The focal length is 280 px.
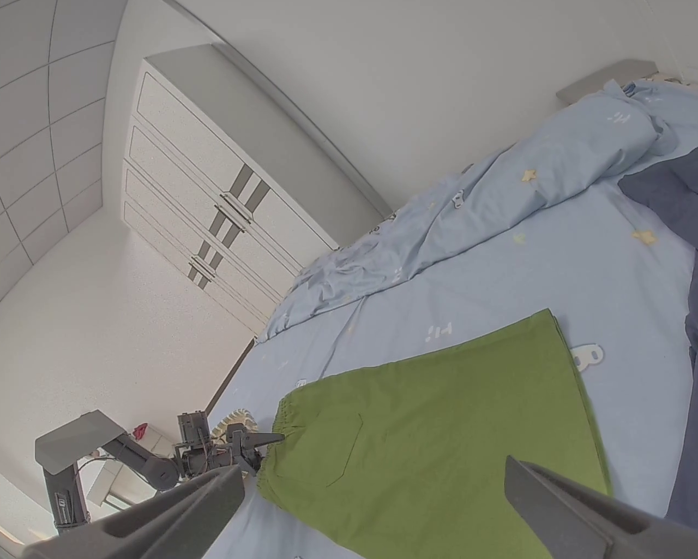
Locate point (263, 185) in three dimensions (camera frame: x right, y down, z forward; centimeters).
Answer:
(-43.7, -48.8, 142.7)

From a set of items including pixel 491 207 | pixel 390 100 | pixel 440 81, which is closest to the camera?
pixel 491 207

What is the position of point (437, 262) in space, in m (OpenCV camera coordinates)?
(0.200, -0.041, 0.628)

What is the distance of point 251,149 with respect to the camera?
4.451 ft

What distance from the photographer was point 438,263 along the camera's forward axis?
626 millimetres

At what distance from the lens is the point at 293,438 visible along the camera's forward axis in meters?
0.451

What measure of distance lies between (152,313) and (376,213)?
7.926 feet

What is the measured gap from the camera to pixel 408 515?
21.2 centimetres

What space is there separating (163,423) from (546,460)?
360.6 cm

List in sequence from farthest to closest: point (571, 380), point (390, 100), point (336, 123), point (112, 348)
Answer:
point (112, 348) → point (336, 123) → point (390, 100) → point (571, 380)

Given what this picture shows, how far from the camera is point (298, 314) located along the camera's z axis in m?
1.085

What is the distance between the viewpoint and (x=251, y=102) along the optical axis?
4.869 feet

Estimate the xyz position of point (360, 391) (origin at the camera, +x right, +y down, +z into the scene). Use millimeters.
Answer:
(17, 177, 427)

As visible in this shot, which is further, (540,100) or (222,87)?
(222,87)

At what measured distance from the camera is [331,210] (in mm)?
1558

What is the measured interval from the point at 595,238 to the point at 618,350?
198mm

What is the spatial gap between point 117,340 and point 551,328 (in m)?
3.495

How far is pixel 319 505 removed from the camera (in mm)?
284

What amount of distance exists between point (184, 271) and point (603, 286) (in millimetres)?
2754

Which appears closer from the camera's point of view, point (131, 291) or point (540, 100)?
point (540, 100)

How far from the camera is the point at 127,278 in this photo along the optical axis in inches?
98.27

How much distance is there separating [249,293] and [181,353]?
1.208 metres

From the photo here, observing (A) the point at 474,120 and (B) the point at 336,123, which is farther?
(B) the point at 336,123
